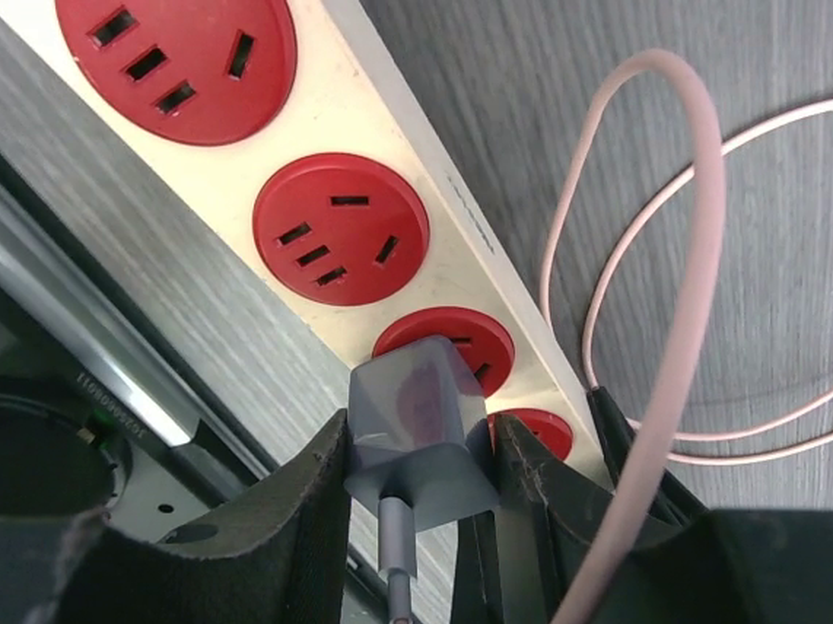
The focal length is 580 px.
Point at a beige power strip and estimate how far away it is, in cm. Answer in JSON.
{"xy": [350, 102], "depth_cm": 10.4}
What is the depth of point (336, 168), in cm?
11.1
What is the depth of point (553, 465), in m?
0.10
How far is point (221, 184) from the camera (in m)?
0.11
